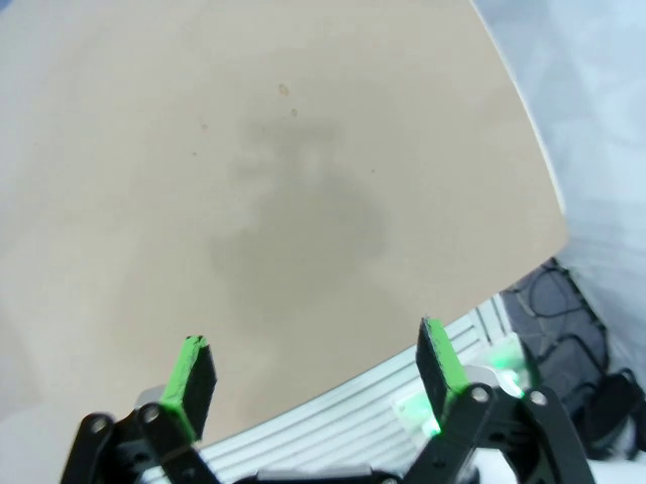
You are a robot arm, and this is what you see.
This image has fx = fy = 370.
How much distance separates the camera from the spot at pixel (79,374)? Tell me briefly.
It's about 35.2 cm away.
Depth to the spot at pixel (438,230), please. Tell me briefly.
It's 36.0 cm away.
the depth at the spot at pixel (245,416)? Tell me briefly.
The camera is 38.5 cm from the spot at pixel (245,416).
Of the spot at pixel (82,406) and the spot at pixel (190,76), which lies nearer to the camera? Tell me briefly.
The closer one is the spot at pixel (190,76).
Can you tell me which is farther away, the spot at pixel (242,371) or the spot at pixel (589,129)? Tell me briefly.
The spot at pixel (589,129), I'd say.
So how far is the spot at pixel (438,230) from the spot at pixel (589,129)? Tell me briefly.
Close to 93.0 cm.
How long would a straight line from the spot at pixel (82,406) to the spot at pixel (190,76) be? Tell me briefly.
It comes to 40.9 cm.
